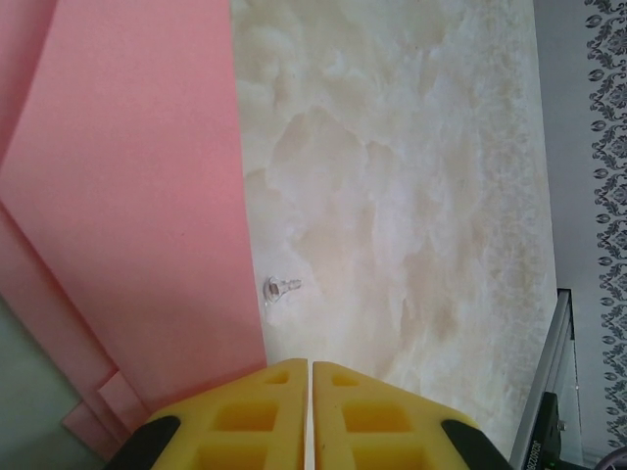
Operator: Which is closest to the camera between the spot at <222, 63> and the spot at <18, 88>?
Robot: the spot at <18, 88>
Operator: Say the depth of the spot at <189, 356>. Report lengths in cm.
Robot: 7.9 centimeters
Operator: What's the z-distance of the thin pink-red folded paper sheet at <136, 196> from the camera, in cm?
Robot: 7.1 centimeters
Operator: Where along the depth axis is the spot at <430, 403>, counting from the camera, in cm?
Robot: 7.0 centimeters
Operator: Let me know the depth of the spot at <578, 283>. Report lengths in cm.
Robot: 54.1 centimeters
